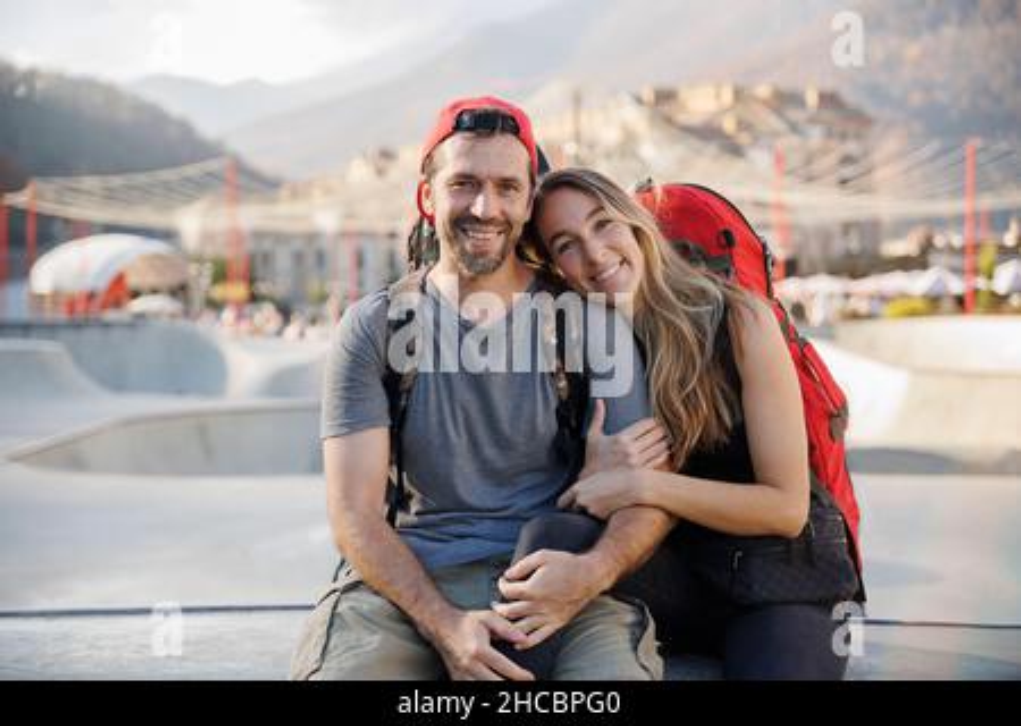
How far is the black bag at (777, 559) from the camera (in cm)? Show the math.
Opposite edges: (688, 546), (852, 546)
True span ≈ 31.2 cm
Apparent span = 852 − 688 = 164 px
Focal length ≈ 1280 px
Depth = focal length × true span ÷ apparent span = 1280 × 31.2 ÷ 164 = 243.5 cm
